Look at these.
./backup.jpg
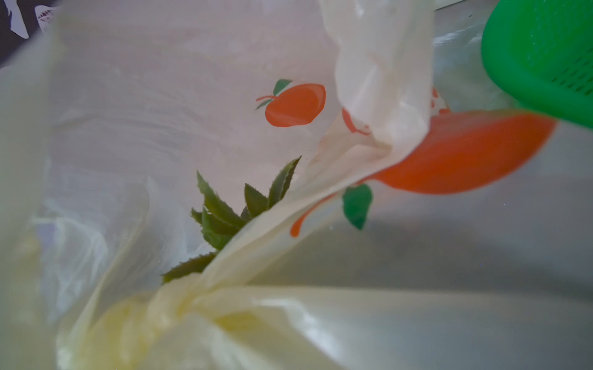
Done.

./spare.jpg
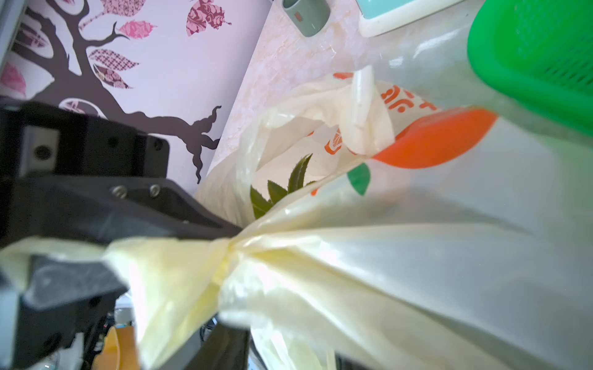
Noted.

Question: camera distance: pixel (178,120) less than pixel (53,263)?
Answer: no

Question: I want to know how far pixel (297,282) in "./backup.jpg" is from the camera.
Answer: About 87 mm from the camera.

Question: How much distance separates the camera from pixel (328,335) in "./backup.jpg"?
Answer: Maybe 62 mm.

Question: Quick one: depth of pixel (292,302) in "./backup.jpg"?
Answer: Approximately 69 mm.

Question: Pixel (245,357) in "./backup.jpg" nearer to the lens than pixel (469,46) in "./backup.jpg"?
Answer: yes

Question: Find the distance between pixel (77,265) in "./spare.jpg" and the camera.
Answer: Roughly 84 mm.

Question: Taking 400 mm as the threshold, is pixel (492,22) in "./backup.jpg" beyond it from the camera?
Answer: no

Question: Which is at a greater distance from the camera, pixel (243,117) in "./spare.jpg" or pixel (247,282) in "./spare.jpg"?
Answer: My answer is pixel (243,117) in "./spare.jpg".

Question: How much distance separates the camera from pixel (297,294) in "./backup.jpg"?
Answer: Maybe 70 mm.

